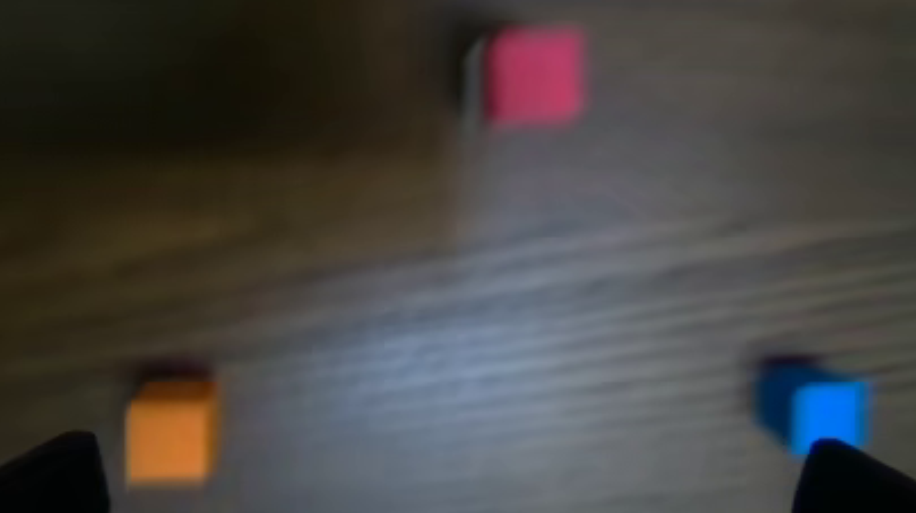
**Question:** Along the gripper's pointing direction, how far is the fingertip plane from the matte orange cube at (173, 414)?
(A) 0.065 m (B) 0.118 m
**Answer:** (B) 0.118 m

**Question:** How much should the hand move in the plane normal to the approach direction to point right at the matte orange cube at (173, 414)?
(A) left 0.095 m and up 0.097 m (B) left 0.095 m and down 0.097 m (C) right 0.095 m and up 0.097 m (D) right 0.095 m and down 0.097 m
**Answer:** (B) left 0.095 m and down 0.097 m

